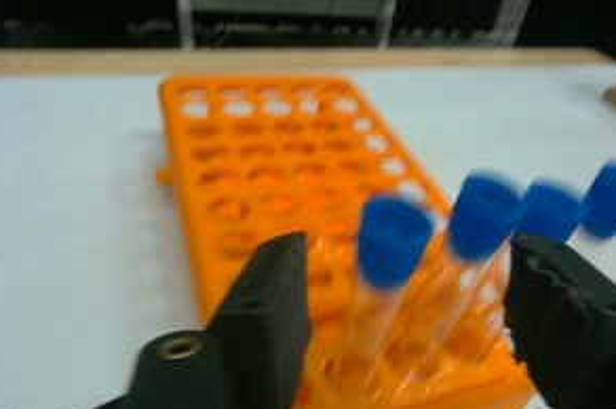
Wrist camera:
will need to grip the blue cap at column 395, row 226, how wide is it
Give it in centimetres.
1.4 cm

